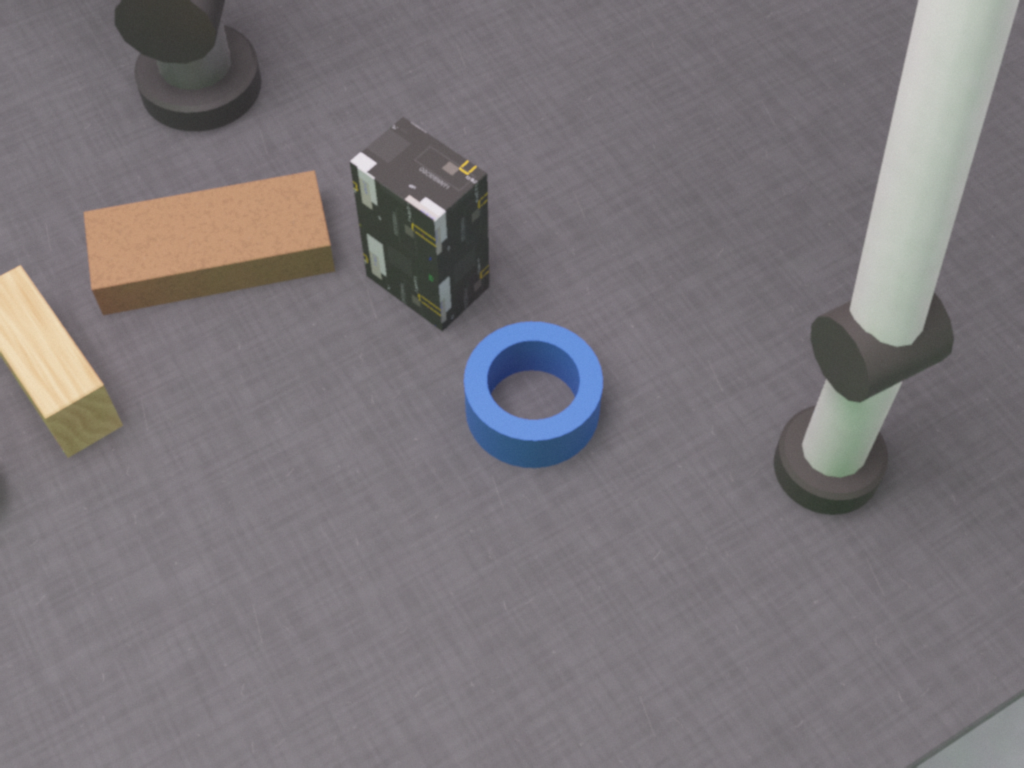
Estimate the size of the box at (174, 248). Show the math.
Actual size: about 20.5 cm
Edges: (89, 264), (324, 220)
Size in the image = sqrt((324 - 89)^2 + (264 - 220)^2) = 239 px
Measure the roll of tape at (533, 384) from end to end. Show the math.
Actual size: about 12.2 cm
Edges: (533, 322), (533, 467)
Size in the image = 467 - 322 = 145 px
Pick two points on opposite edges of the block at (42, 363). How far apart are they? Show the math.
Actual size: about 5.2 cm
Edges: (17, 380), (73, 343)
Size in the image = sqrt((73 - 17)^2 + (380 - 343)^2) = 67 px
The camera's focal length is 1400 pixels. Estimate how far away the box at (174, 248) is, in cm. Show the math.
Depth = focal length * actual size / size in the image = 1400 * 20.5 / 239 = 120.1 cm
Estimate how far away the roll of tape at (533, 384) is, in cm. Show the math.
Depth = focal length * actual size / size in the image = 1400 * 12.2 / 145 = 117.8 cm
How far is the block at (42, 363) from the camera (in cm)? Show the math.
Depth = focal length * actual size / size in the image = 1400 * 5.2 / 67 = 108.7 cm
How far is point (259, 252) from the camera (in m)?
1.22
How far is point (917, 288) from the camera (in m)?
0.90
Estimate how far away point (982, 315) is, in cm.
123.4
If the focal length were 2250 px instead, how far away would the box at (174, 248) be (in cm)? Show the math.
Depth = focal length * actual size / size in the image = 2250 * 20.5 / 239 = 193.0 cm
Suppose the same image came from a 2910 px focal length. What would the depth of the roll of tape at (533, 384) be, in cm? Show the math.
Depth = focal length * actual size / size in the image = 2910 * 12.2 / 145 = 244.8 cm
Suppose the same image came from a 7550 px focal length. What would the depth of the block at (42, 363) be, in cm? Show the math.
Depth = focal length * actual size / size in the image = 7550 * 5.2 / 67 = 586.0 cm
